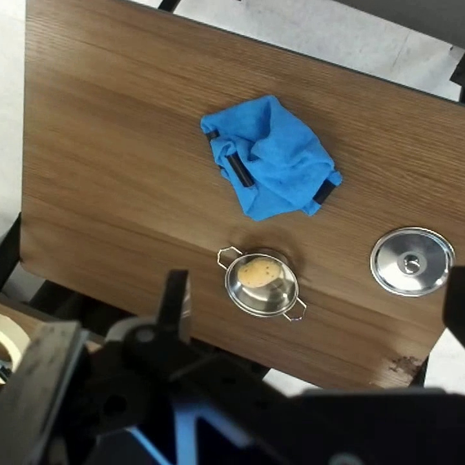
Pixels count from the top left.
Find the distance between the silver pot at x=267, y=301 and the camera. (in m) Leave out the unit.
0.663

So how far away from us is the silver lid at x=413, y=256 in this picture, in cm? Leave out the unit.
58.6

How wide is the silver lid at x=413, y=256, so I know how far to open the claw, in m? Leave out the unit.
0.098

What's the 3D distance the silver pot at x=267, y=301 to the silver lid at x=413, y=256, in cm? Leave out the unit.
20.3

